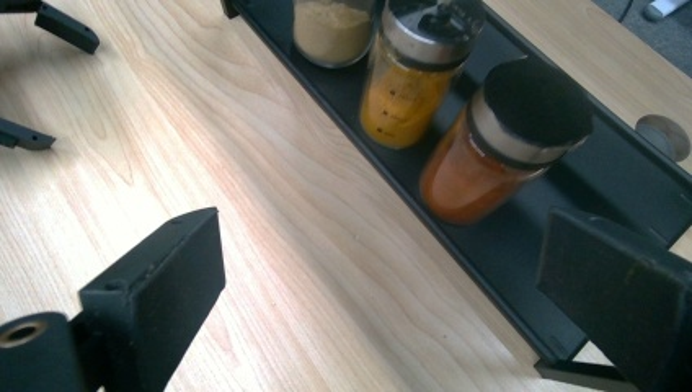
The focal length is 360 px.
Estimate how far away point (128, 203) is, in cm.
27.6
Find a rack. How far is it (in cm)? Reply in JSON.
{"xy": [524, 270], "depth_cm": 27.4}
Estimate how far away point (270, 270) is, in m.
0.268
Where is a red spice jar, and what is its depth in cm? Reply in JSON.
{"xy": [492, 155], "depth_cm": 19.4}
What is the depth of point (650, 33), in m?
1.567
